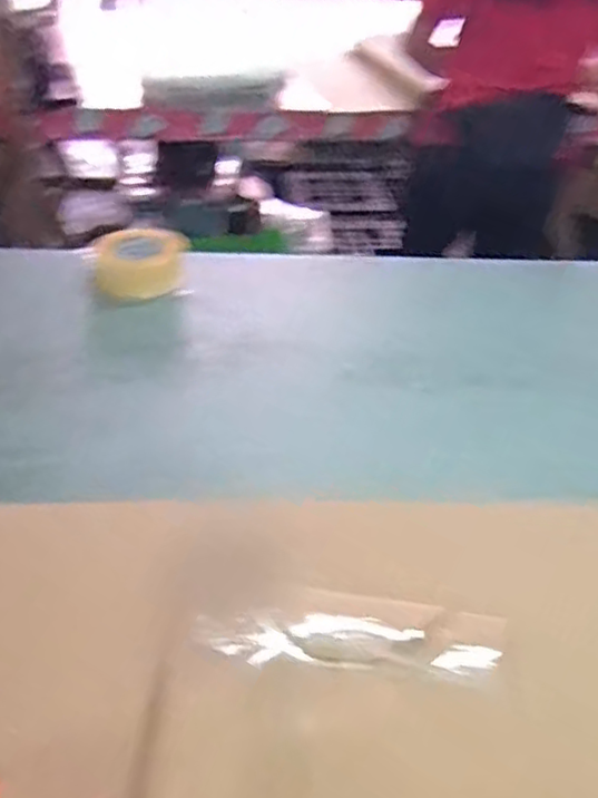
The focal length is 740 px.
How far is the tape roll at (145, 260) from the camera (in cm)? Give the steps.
Edges: (92, 264), (183, 264)
Real span ≈ 13.9 cm
Span in pixels = 183 − 92 = 91 px
Distance from the camera = focal length × real span / span in pixels = 740 × 13.9 / 91 = 113.0 cm
